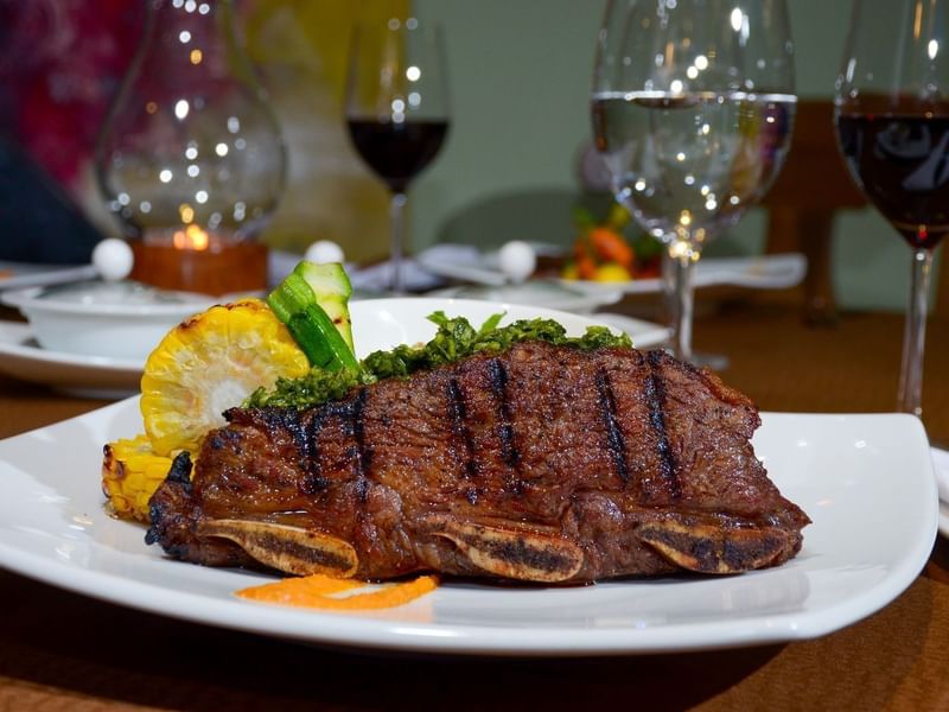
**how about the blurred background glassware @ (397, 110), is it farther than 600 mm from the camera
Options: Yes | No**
Yes

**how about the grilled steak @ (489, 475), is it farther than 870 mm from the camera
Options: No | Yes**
No

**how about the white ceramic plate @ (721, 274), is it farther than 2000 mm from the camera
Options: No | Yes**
No

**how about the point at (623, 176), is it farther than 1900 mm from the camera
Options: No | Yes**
No

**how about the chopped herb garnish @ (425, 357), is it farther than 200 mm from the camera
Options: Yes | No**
Yes

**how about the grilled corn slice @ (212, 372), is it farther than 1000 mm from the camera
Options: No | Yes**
No

